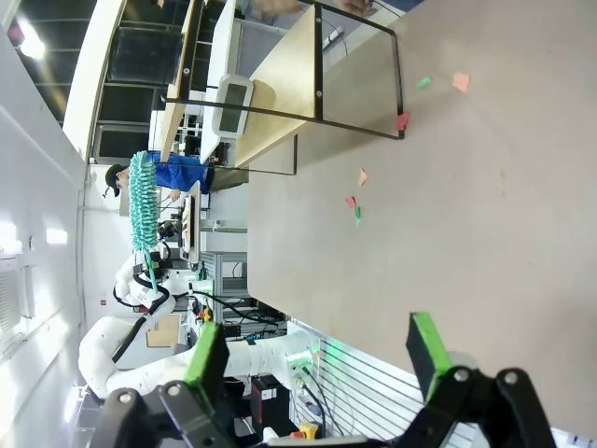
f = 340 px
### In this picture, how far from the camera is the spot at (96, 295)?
483.4 centimetres

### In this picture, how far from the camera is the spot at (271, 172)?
101.0 centimetres

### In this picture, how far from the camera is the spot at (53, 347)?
322.6 centimetres

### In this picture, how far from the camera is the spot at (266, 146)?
59.7 centimetres

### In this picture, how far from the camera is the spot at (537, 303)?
29.0 centimetres

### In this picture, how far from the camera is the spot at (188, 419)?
8.7 centimetres

